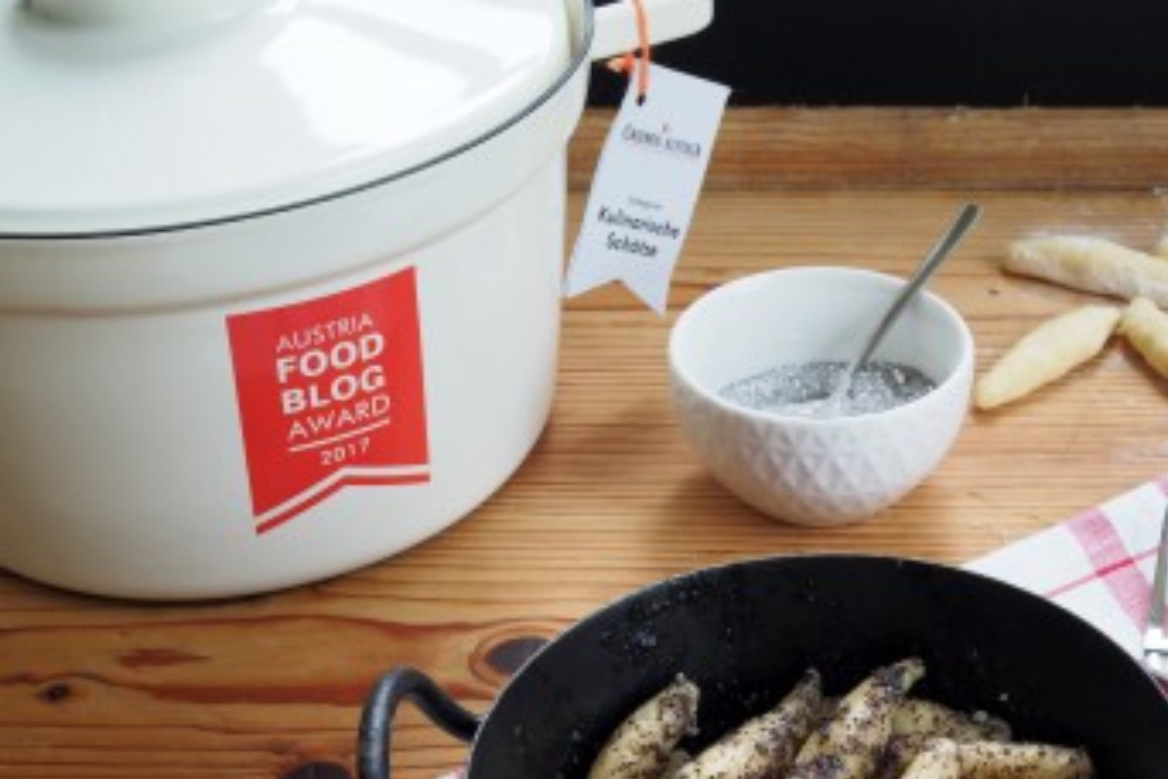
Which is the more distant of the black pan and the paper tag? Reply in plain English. The paper tag, by depth.
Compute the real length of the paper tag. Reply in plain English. About 3 inches.
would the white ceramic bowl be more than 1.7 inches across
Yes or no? Yes.
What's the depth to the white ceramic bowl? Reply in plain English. Roughly 44 inches.
